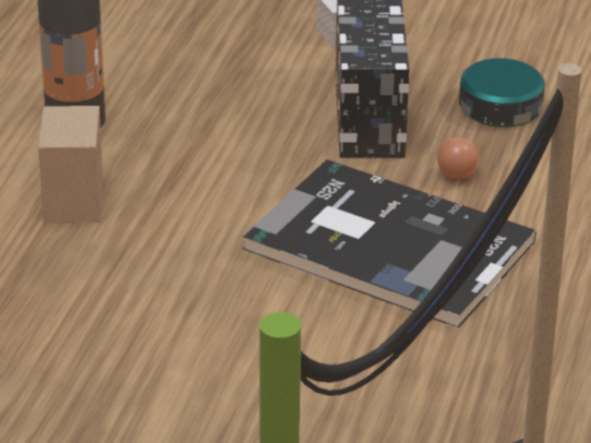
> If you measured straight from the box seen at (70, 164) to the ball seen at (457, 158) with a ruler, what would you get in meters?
Estimated: 0.37 m.
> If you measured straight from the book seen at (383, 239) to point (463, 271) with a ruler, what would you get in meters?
Just about 0.42 m.
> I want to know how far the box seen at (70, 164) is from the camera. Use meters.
I'd say 1.93 m.
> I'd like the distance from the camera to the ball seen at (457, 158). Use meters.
Somewhere near 2.01 m.
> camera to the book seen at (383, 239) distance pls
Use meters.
It's 1.93 m away.
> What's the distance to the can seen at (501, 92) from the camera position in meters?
Close to 2.10 m.
